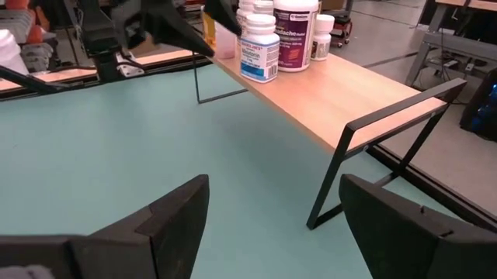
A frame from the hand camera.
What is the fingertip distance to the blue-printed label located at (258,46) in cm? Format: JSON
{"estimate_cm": 27.7}
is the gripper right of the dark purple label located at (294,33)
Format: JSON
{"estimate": false}
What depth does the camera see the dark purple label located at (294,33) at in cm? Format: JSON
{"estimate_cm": 34.9}
